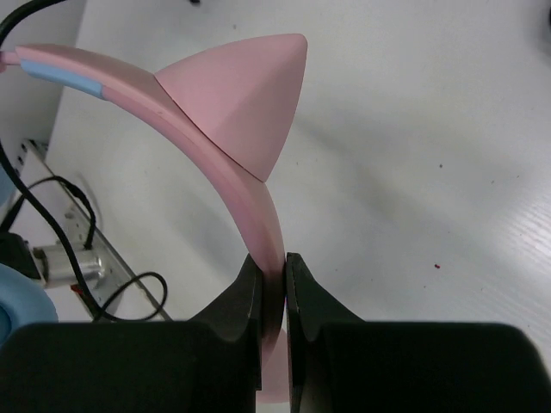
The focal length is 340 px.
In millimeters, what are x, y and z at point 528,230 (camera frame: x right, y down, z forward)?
(182, 14, 247)

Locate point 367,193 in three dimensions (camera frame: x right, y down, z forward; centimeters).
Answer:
(7.9, -1.6, 31.2)

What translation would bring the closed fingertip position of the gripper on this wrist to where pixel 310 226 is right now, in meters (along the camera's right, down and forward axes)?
(0.032, -0.005, 0.195)

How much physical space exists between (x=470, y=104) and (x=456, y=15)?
0.238 feet

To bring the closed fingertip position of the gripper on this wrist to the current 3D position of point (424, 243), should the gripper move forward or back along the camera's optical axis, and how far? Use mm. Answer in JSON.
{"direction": "forward", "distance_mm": 138}

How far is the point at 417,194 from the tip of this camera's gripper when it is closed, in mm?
186

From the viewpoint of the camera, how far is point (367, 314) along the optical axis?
0.315 m

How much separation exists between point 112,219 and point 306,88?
0.376 meters

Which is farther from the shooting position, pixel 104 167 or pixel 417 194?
pixel 104 167

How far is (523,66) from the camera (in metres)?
0.246

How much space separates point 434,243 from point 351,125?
13.0 centimetres

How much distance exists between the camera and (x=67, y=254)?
0.519 m

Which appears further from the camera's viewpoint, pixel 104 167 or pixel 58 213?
pixel 58 213

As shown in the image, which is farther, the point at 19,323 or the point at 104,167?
the point at 104,167

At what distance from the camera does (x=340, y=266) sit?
0.328 m

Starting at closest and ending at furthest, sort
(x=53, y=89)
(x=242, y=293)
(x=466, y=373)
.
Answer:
(x=466, y=373)
(x=242, y=293)
(x=53, y=89)

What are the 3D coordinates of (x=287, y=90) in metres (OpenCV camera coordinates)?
(0.002, -0.040, 0.114)

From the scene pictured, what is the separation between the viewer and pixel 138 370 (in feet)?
0.102

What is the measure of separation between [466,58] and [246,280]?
0.264 meters

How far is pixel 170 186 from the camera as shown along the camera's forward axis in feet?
1.497

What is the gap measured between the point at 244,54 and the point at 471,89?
9.01 inches

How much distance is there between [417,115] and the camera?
0.939 ft

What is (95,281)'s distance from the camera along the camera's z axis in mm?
544

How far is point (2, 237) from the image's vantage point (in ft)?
1.476

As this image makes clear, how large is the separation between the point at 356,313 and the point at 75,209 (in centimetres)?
50.4

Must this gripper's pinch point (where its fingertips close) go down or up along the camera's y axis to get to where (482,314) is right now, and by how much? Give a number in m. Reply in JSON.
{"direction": "down", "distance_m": 0.060}

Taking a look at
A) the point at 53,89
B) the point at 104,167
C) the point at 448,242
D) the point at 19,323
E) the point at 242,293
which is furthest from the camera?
the point at 53,89
